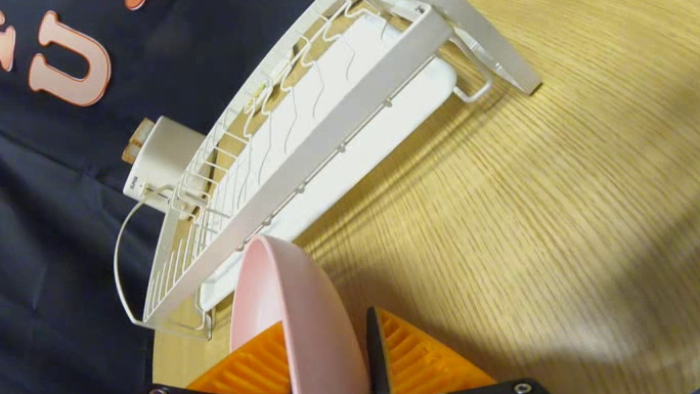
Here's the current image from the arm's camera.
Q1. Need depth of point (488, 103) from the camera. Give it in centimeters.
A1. The camera is 17.7 centimetres from point (488, 103).

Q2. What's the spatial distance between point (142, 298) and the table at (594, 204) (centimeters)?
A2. They're about 110.4 centimetres apart.

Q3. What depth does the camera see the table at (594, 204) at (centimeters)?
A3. The camera is 11.0 centimetres from the table at (594, 204).

